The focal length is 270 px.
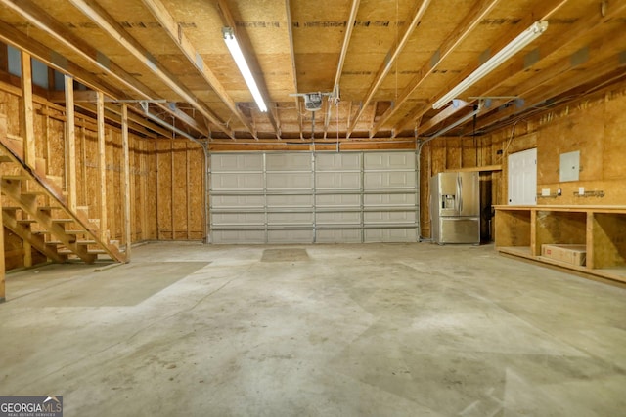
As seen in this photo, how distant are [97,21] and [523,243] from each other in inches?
344

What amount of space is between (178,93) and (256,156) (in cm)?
409

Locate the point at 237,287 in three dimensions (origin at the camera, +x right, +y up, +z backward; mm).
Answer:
(-1119, -1169, -3990)

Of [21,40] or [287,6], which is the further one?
[21,40]

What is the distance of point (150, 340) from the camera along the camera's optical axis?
2418 mm

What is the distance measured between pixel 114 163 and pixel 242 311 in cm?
728

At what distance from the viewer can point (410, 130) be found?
30.5 feet

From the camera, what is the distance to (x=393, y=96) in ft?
20.0

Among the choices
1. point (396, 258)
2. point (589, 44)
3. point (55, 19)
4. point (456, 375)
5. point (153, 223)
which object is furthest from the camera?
point (153, 223)

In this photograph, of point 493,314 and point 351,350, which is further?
point 493,314

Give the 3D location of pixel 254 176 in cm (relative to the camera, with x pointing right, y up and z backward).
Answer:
(-198, 110, -920)

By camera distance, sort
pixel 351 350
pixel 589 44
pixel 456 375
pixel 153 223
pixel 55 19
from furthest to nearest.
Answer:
1. pixel 153 223
2. pixel 589 44
3. pixel 55 19
4. pixel 351 350
5. pixel 456 375

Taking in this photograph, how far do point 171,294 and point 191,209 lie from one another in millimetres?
6132

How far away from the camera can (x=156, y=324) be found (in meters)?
2.74

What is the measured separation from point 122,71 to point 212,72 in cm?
154

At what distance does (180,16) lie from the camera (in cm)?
340

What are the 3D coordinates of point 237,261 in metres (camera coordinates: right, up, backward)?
(-1.70, -1.19, -6.07)

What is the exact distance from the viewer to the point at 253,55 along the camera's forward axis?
430 centimetres

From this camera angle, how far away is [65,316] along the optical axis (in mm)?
2936

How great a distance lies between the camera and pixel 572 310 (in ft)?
9.91

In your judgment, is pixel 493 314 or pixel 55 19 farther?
pixel 55 19

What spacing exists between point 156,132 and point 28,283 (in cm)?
593

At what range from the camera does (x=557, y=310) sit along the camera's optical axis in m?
3.02
